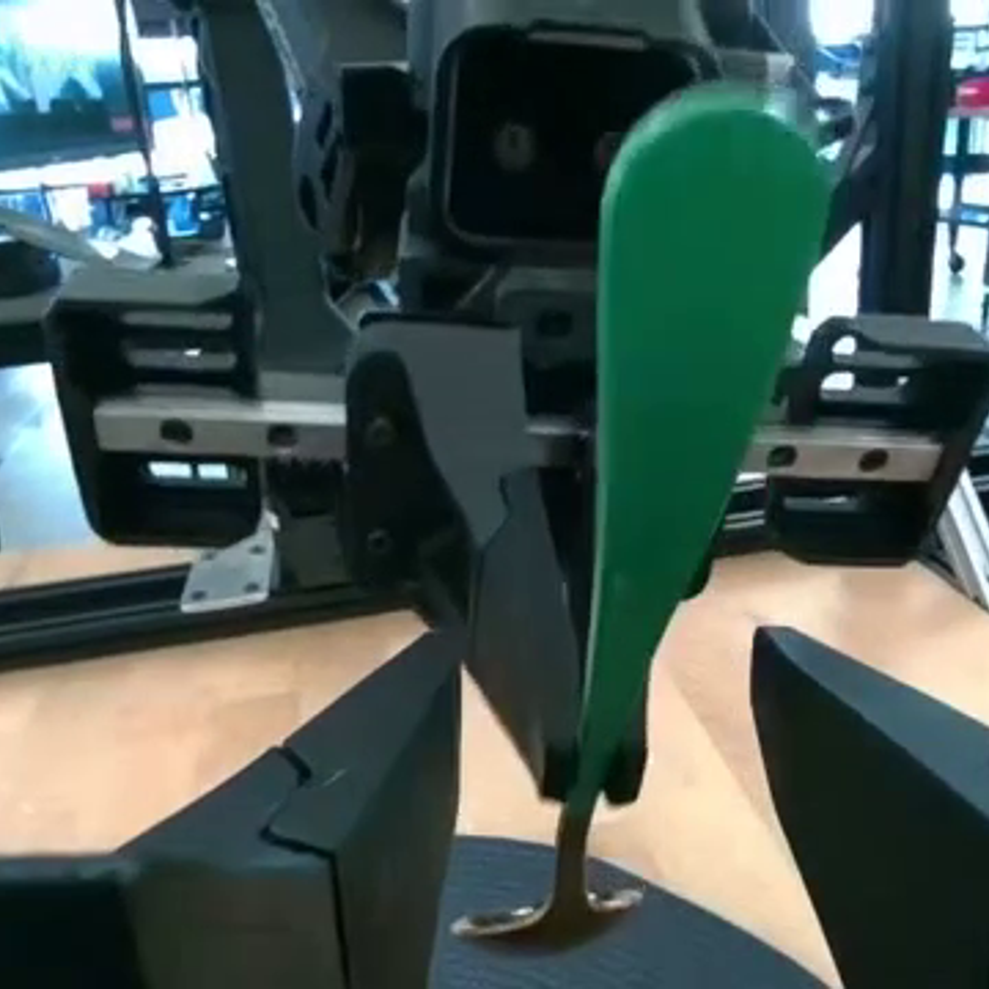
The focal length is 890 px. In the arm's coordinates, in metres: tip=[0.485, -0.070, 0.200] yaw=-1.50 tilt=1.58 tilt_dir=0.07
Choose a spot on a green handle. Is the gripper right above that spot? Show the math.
Green handle: at (690, 358)
Spot straight below the gripper: (604, 726)
Error right in the image: about 0.007 m
Error up in the image: about -0.026 m, after correcting for the viewing angle (in raw pixels, the point is above the landing spot)
Image right, in the arm's axes = (cos(yaw), sin(yaw)) = (cos(-1.50), sin(-1.50)) = (0.071, -0.997)
Image up, in the arm's axes = (-sin(yaw), cos(yaw)) = (0.997, 0.071)
Move = error right * image right + error up * image up = 0.007 * (0.071, -0.997) + (-0.026) * (0.997, 0.071) = (-0.025, -0.009) m
New position = tip + move = (0.485, -0.070) + (-0.025, -0.009) = (0.460, -0.079) m
Length of the move = sqrt((-0.025)^2 + (-0.009)^2) = 0.027 m
Lined up (within 0.02 m)? 0.027 >= 0.02, so no
